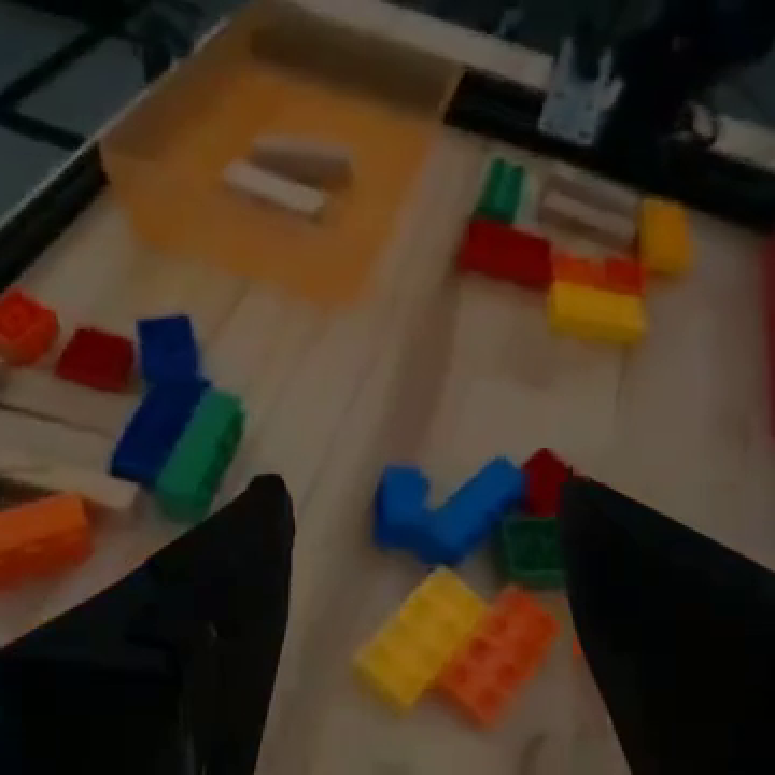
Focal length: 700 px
After flipping this image so top swaps with bottom, is the small red block at (100, 356) on the right or left?
Left
To drag the small red block at (100, 356) away from the small blue brick at (459, 526), should I pull it leftward in the picture?
Yes
A cursor meant for the orange block at (24, 541) was placed on the small blue brick at (459, 526) by mistake. Which direction, as seen in this photo, corrects it: right or left?
Left
In which direction, right or left, would the orange block at (24, 541) travel across the frame if it were brought toward the middle?
Right
